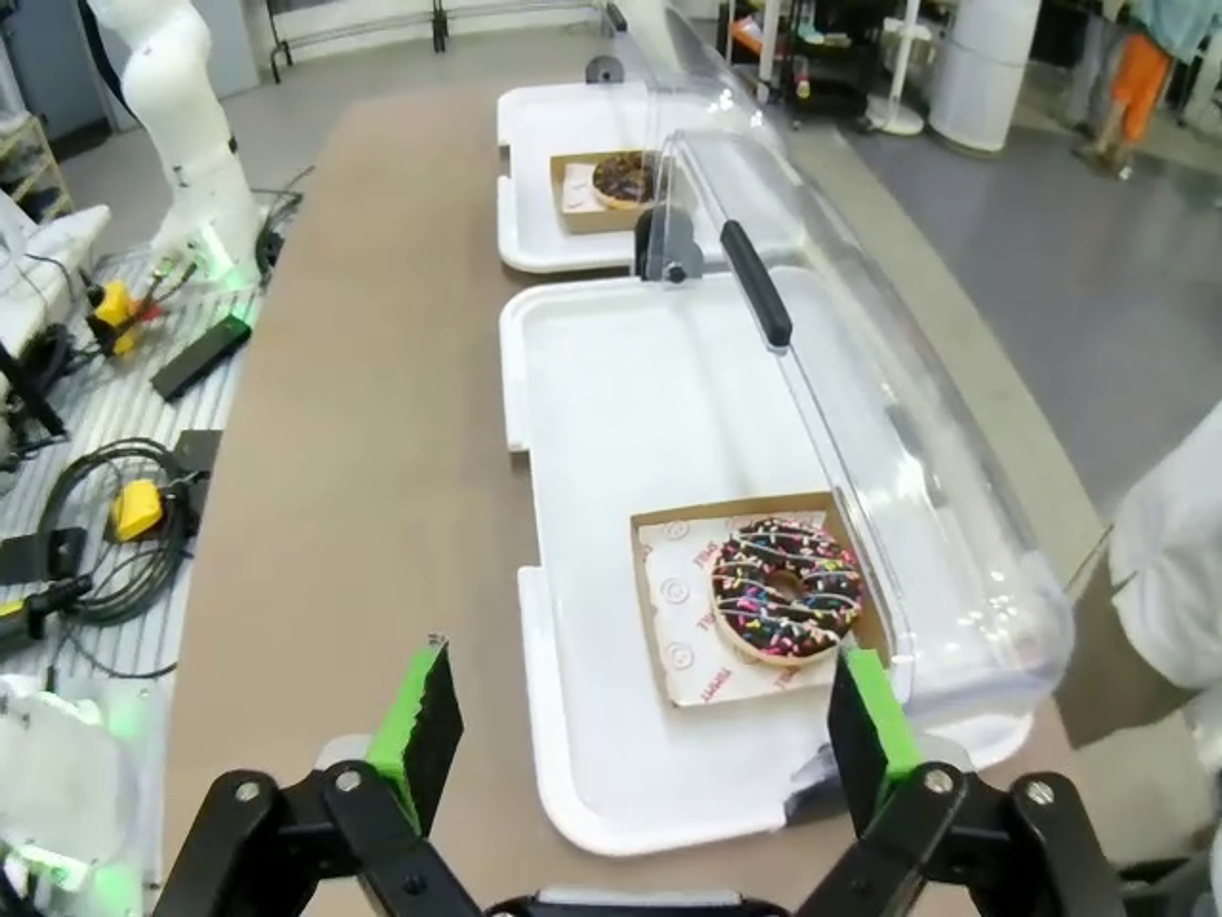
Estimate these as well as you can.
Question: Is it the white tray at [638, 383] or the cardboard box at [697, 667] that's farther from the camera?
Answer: the white tray

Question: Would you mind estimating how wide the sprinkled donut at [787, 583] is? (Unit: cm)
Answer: 9.2 cm

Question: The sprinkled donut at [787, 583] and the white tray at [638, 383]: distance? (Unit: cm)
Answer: 21.7 cm

